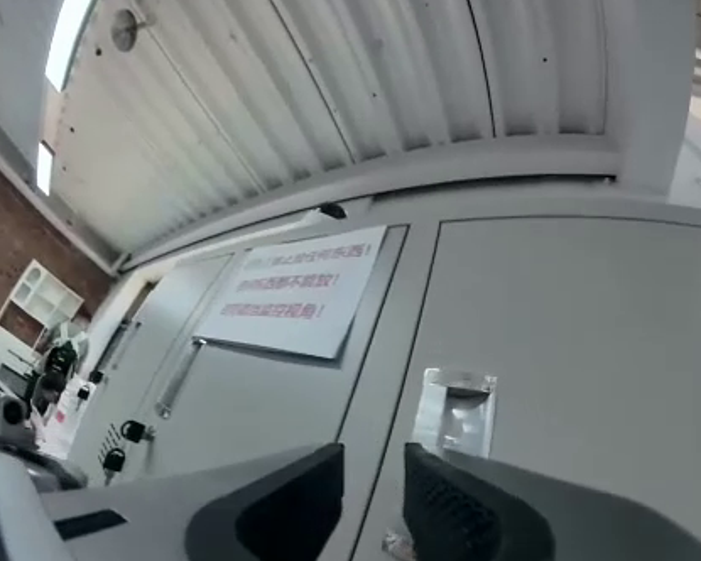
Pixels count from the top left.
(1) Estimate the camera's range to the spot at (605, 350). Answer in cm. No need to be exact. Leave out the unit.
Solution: 10
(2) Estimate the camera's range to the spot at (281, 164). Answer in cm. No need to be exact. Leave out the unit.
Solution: 157
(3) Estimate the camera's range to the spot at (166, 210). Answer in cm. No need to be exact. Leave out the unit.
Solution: 232
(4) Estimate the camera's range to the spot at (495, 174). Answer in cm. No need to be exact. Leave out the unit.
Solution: 98
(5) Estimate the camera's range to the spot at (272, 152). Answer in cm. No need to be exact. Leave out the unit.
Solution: 152
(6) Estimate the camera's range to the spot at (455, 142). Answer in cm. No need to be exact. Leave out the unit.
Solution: 112
